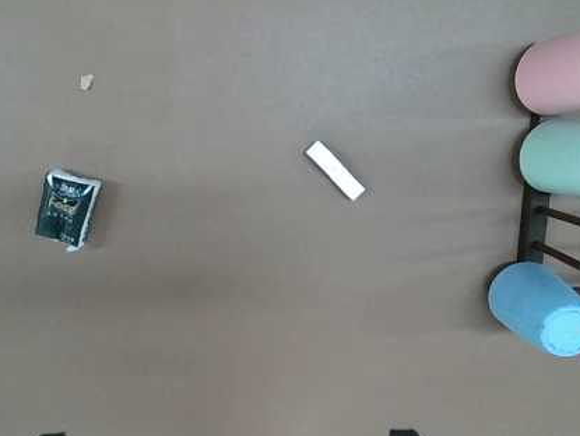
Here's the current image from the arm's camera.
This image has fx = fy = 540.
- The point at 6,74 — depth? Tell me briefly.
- About 57.0 cm from the camera.
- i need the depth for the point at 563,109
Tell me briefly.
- Maybe 55.3 cm.
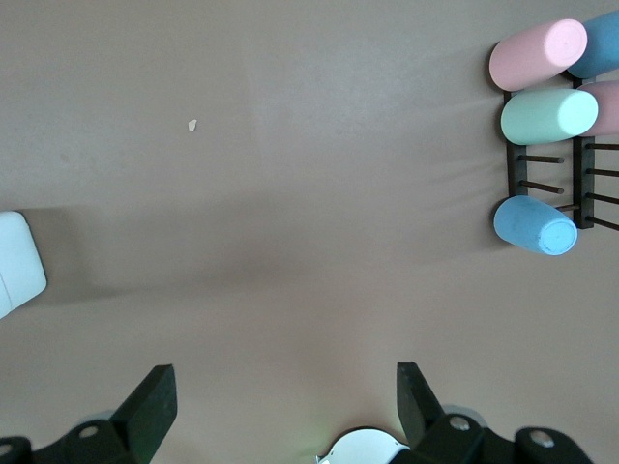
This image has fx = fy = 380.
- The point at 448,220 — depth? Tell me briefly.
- About 61.9 cm from the camera.
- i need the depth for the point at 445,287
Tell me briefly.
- Maybe 65.0 cm.
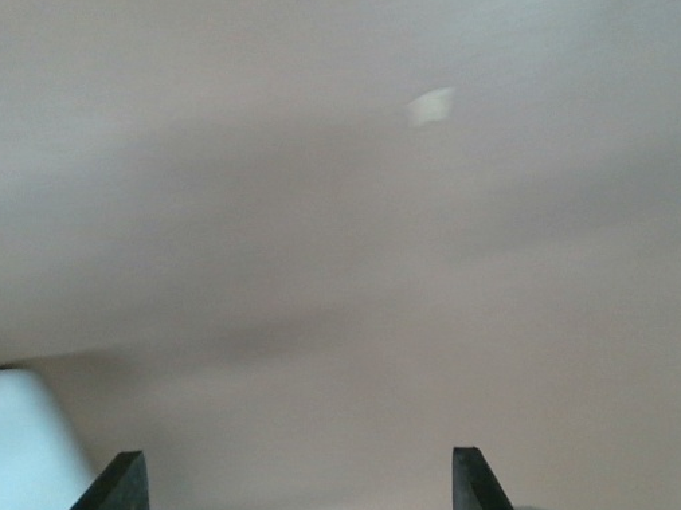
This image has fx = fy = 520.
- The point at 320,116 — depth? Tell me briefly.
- About 28.9 cm from the camera.
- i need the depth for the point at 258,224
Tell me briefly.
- Maybe 31.0 cm.
